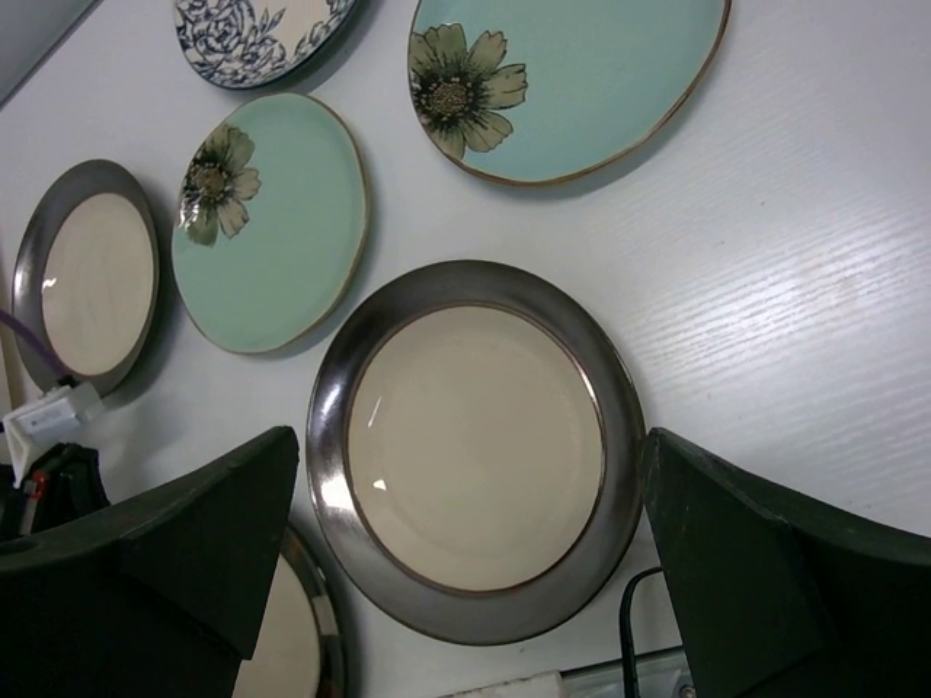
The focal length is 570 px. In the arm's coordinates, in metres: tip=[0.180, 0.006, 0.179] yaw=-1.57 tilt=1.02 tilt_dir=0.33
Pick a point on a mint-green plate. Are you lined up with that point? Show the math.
Mint-green plate: pixel (272, 204)
Going straight down, the gripper lands at: (617, 421)
Offset right in the image ≈ -0.265 m
Offset up in the image ≈ 0.165 m
Image right, in the arm's axes = (cos(yaw), sin(yaw)) = (cos(-1.57), sin(-1.57)) = (0.001, -1.000)
Image up, in the arm's axes = (-sin(yaw), cos(yaw)) = (1.000, 0.001)
Move = offset right × image right + offset up × image up = -0.265 × (0.001, -1.000) + 0.165 × (1.000, 0.001) = (0.165, 0.265) m
New position = tip + move = (0.180, 0.006) + (0.165, 0.265) = (0.345, 0.271) m
Distance to move = √(0.165² + 0.265²) = 0.312 m
Lined up (within 0.02 m)? 0.312 ≥ 0.02, so no
